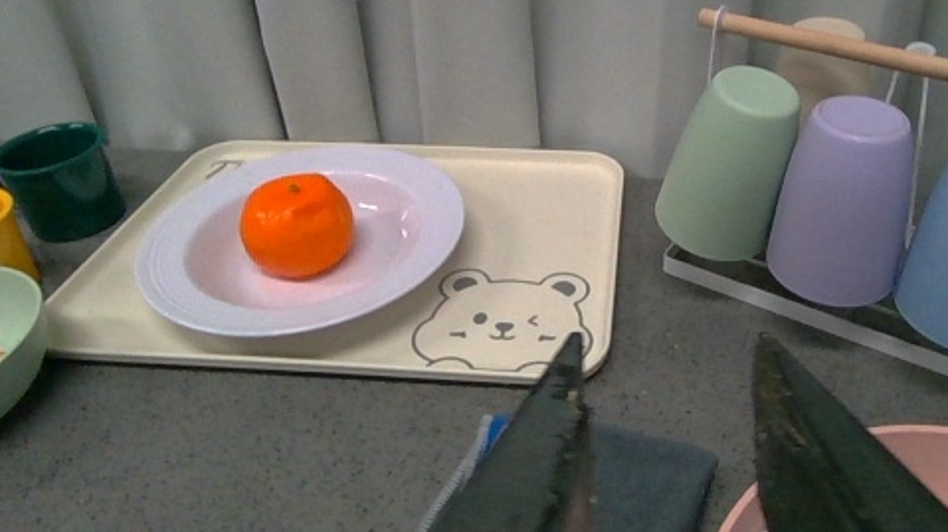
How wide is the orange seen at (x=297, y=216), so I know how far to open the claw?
Around 7.5 cm, I'd say.
